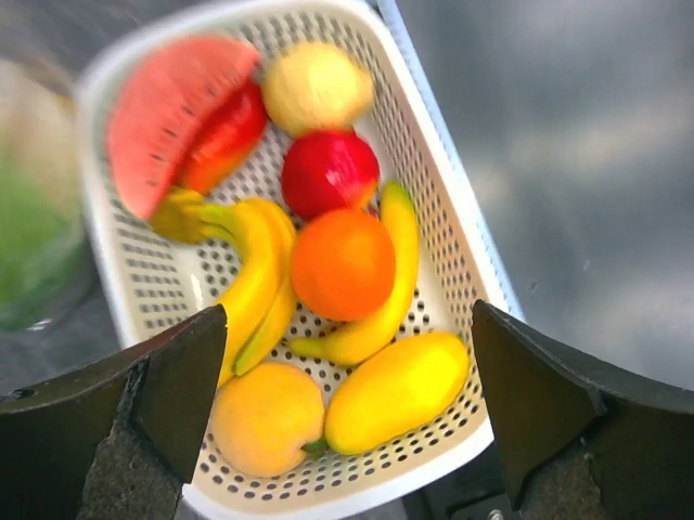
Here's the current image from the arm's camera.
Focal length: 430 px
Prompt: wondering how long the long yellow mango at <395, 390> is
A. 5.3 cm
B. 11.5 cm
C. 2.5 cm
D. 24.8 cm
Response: B. 11.5 cm

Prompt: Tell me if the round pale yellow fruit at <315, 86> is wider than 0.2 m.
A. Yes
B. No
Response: B. No

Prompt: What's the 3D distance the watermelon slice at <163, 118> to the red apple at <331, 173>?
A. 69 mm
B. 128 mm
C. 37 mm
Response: B. 128 mm

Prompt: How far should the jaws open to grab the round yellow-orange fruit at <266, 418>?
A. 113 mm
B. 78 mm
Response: B. 78 mm

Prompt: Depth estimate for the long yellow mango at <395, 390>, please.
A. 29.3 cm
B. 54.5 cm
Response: A. 29.3 cm

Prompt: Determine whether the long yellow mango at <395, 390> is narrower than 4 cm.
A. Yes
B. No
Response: B. No

